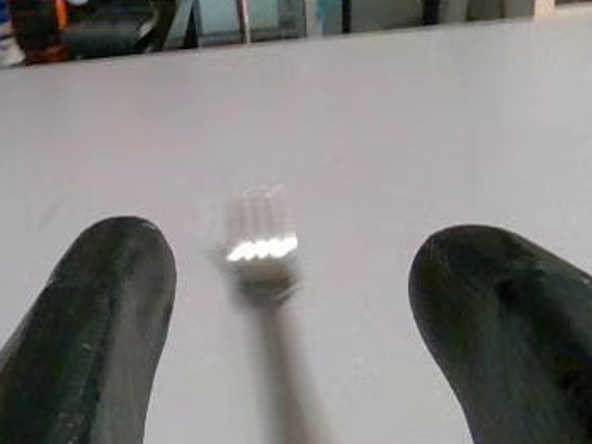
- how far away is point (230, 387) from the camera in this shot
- 22.4 centimeters
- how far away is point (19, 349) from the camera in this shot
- 6.6 centimeters
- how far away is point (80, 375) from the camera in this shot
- 6.2 centimeters
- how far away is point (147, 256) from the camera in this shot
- 8.9 centimeters
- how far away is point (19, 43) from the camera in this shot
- 82.7 centimeters
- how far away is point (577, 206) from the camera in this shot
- 33.1 centimeters
